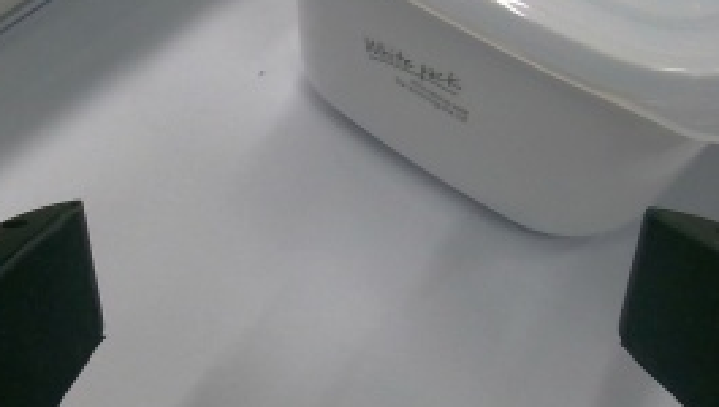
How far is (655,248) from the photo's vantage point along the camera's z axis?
0.299 ft

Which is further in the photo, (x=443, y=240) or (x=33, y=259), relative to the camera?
(x=443, y=240)

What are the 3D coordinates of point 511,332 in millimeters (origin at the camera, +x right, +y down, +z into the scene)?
(36, 31, 141)

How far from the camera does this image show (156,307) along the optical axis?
13.8 cm

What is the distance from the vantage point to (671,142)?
115 mm

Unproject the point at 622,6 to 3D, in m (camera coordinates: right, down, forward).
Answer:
(0.045, -0.034, 0.108)

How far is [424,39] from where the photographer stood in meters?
0.13

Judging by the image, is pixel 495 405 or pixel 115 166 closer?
pixel 495 405

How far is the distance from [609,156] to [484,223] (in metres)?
0.04

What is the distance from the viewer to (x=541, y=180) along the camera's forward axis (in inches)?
5.43

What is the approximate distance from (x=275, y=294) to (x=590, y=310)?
0.08 meters

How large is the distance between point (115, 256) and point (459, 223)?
0.09 m

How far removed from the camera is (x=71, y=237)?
0.09m

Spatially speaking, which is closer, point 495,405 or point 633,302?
point 633,302

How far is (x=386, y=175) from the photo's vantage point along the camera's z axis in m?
0.17

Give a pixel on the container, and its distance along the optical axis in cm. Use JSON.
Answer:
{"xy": [560, 69], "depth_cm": 10.8}

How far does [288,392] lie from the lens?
12.9 cm

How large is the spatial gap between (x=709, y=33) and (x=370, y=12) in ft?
0.21
